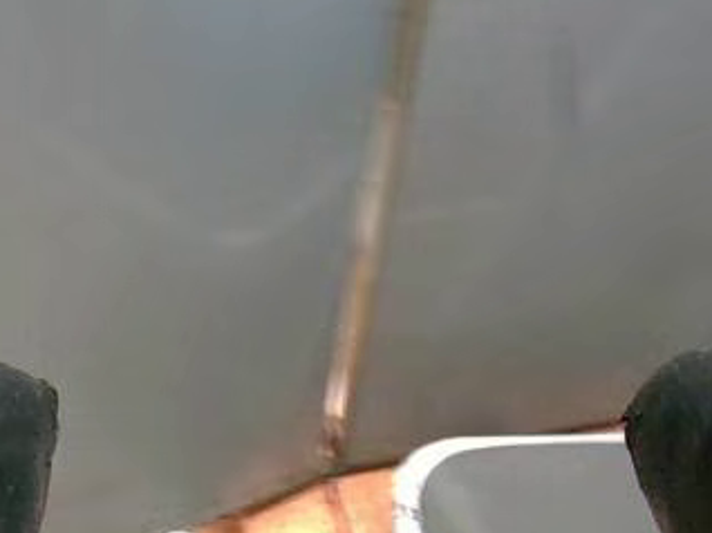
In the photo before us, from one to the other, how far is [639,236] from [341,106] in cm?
33.8

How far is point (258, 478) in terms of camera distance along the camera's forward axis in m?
0.83

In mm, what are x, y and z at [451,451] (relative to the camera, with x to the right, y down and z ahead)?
(66, 129, 630)

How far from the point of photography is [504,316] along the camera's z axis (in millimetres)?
813

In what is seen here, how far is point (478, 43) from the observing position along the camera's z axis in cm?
61.1

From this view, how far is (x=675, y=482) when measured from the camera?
9.3 centimetres

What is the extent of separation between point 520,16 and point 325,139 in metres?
0.15

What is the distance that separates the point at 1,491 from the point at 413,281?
672mm

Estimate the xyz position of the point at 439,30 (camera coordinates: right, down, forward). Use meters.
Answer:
(0.052, -0.148, 0.596)

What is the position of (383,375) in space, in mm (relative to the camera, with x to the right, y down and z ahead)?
(24, 96, 799)

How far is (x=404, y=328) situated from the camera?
0.78 metres

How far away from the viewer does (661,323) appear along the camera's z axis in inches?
34.77

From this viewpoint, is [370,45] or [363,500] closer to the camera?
[370,45]

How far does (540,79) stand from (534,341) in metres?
0.28

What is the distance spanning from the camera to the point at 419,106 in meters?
0.63

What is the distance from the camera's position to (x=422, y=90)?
24.42 inches

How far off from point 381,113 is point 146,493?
1.358 ft

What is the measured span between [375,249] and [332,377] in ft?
0.47

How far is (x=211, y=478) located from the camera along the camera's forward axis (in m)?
0.82
